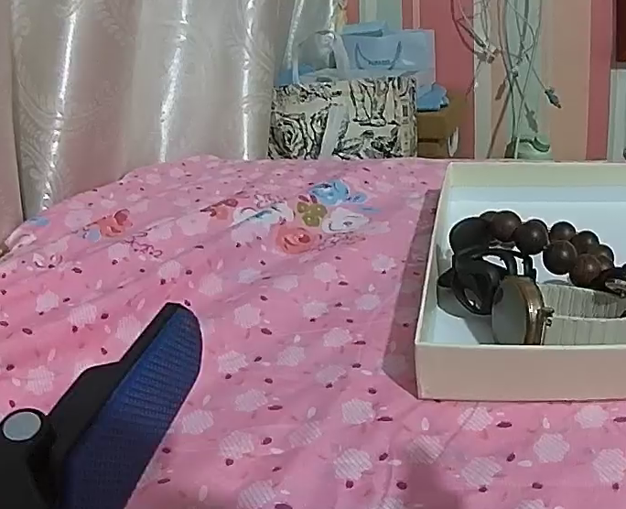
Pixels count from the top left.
**Question:** How much more depth does the point at (93, 20) have than the point at (177, 298) (cm)? Reply in plain English.
**Answer:** Roughly 13.6 cm.

**Question:** Tell me how far into the scene the point at (480, 331) sits, measured from the camera. (Unit: cm) Reply in plain English.
**Answer:** Looks like 29.4 cm.

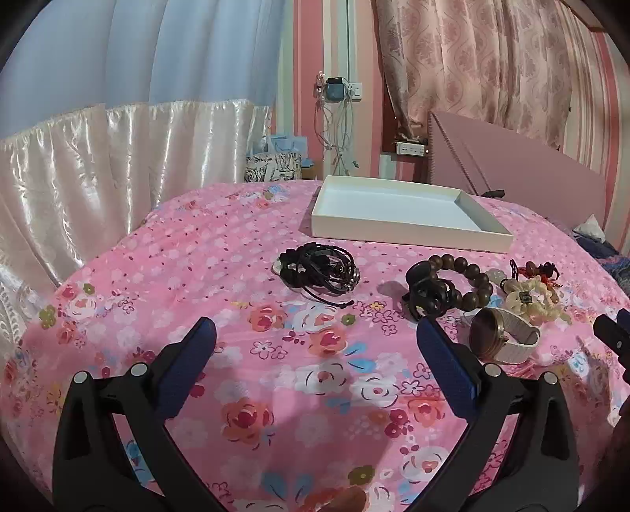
**Question:** How much more depth does the point at (471, 226) have than the point at (323, 453) (cm)? Reply in plain English.
**Answer:** Roughly 28.7 cm.

**Question:** Tell me how far into the scene the point at (497, 327) sits, measured from the camera. (Unit: cm) Reply in plain English.
**Answer:** Looks like 14.7 cm.

